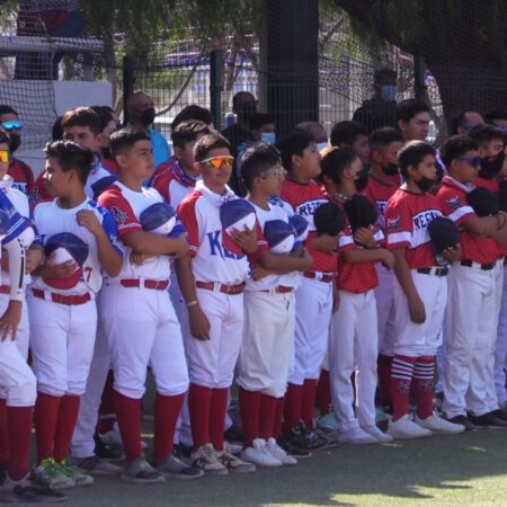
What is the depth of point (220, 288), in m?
13.669
